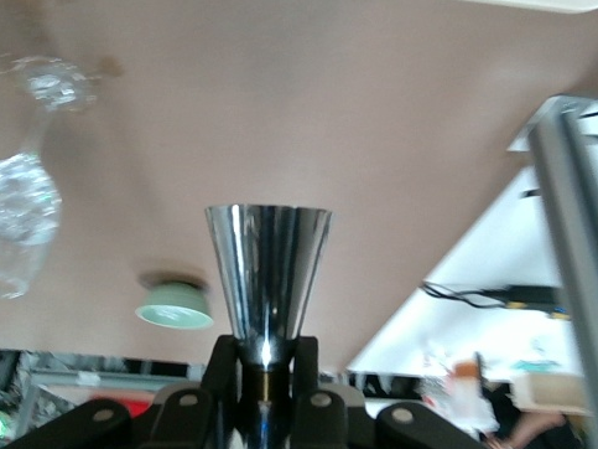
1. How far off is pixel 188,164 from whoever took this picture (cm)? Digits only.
54.4
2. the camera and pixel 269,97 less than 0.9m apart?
yes
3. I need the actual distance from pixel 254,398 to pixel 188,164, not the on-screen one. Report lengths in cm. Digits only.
43.5
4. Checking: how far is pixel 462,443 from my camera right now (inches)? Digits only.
4.1
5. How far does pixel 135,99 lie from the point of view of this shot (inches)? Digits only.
17.8
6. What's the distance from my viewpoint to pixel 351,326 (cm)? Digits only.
107.7
